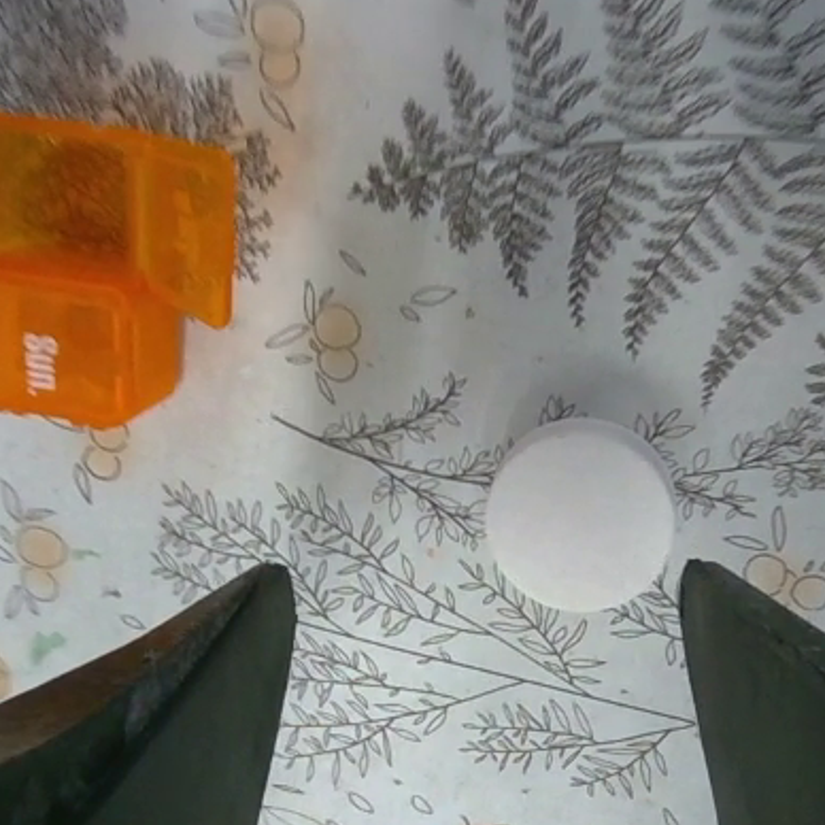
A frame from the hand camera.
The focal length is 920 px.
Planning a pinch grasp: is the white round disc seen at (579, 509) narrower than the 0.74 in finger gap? no
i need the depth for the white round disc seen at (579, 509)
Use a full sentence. The z-distance from the camera to the white round disc seen at (579, 509) is 18.7 cm.
